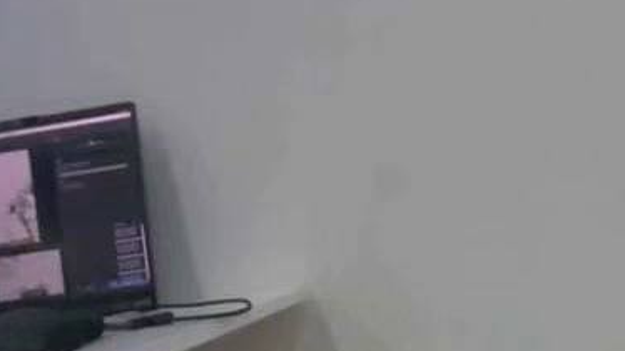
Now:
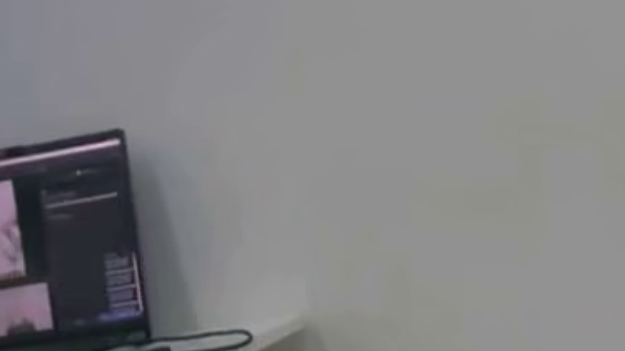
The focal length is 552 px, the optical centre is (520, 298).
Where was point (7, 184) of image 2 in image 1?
[23, 153]
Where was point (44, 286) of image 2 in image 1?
[56, 253]
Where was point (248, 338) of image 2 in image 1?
[247, 306]
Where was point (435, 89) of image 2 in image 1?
[439, 68]
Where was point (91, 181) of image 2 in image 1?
[103, 152]
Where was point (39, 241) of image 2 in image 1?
[52, 209]
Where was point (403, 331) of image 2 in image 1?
[402, 308]
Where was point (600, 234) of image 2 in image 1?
[598, 217]
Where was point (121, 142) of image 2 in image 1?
[131, 115]
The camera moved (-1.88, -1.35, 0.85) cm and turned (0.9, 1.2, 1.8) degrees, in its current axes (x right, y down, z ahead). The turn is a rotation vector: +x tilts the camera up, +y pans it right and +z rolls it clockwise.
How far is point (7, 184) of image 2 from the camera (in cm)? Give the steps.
Same point in image 1: (23, 153)
Lens distortion: too large to triangulate
Estimated depth ≈ 68.6 cm
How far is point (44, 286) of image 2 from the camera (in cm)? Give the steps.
Same point in image 1: (56, 253)
Lens distortion: too large to triangulate
Estimated depth ≈ 68.1 cm
